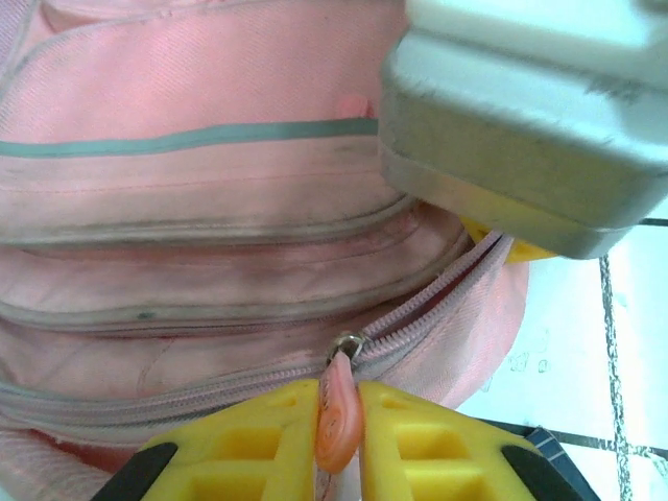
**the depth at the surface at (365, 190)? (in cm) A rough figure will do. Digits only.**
16

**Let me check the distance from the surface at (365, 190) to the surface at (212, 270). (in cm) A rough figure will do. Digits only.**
7

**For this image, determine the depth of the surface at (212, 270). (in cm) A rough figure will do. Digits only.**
16

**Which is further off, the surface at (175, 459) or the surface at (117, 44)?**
surface at (117, 44)

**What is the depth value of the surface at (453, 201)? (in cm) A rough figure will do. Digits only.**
7

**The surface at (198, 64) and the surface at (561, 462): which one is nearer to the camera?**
surface at (561, 462)

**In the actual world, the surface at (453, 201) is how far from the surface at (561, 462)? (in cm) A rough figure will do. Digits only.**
13

